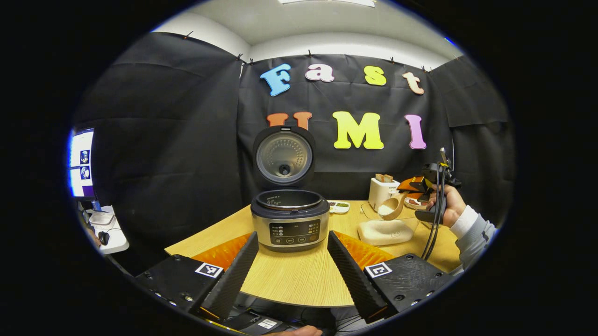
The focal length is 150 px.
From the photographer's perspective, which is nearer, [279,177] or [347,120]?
[279,177]

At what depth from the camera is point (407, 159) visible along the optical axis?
836 mm

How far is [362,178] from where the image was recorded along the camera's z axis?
90.9 centimetres

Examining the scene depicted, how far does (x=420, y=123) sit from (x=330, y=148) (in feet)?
2.523

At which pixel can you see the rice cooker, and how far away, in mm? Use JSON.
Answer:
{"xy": [290, 223], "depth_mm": 318}

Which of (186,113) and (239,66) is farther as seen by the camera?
(239,66)

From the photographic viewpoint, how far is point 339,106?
0.954 m

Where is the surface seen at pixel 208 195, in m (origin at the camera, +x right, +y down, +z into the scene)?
(-0.596, 0.195, 0.843)

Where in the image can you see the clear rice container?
(385,230)

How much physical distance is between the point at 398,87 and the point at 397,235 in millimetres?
1267

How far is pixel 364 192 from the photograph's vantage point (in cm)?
90.9

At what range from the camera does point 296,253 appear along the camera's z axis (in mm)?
341

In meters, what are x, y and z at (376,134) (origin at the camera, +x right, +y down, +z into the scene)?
(0.535, -0.274, 0.897)

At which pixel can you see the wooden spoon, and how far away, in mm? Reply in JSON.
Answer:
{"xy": [392, 204], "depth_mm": 336}

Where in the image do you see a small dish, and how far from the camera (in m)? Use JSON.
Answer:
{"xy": [337, 206], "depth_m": 0.706}

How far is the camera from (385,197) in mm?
557

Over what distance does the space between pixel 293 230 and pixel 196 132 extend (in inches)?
35.21

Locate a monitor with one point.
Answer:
(81, 161)

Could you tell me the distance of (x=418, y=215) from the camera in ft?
0.621

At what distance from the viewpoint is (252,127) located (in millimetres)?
1058

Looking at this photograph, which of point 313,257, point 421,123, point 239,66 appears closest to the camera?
point 313,257

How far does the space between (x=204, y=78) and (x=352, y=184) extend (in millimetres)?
1380
